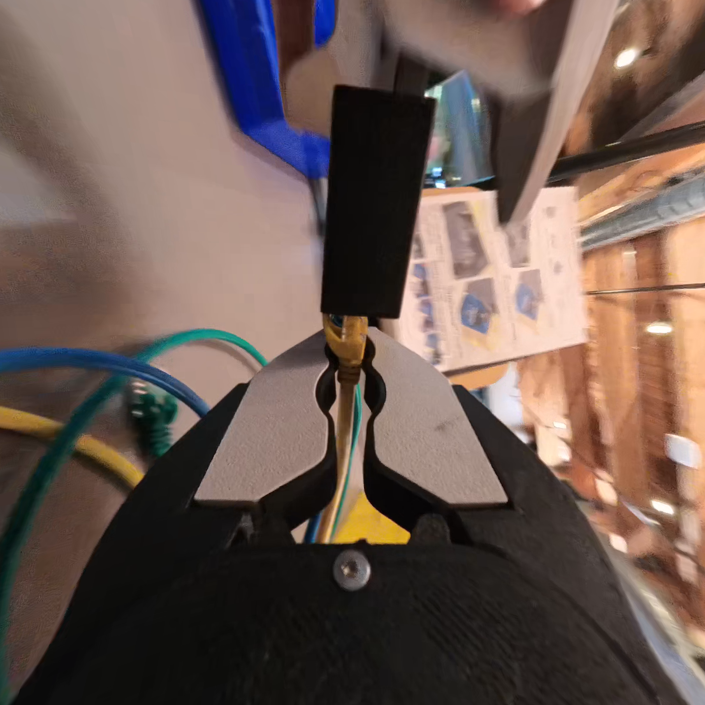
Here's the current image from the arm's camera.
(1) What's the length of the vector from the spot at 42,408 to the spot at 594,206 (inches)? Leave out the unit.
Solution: 178.0
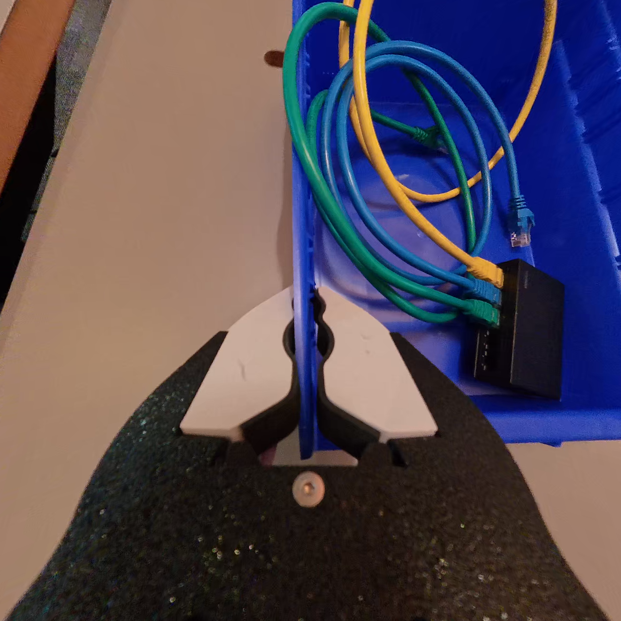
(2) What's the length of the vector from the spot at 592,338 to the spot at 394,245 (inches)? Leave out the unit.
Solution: 6.3
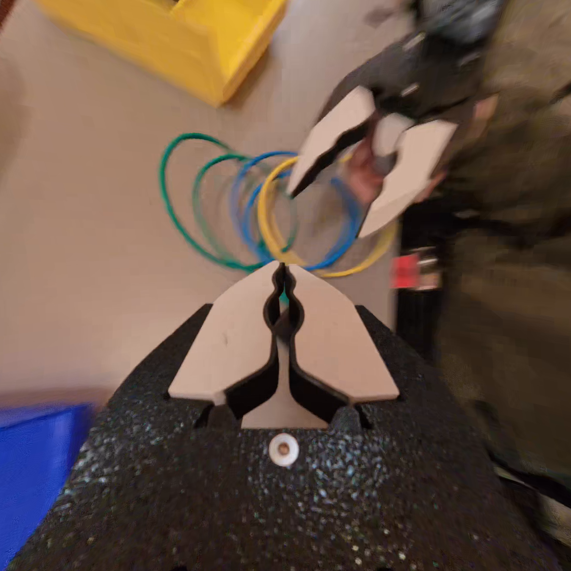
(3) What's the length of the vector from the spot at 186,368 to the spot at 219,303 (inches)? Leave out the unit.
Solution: 1.2
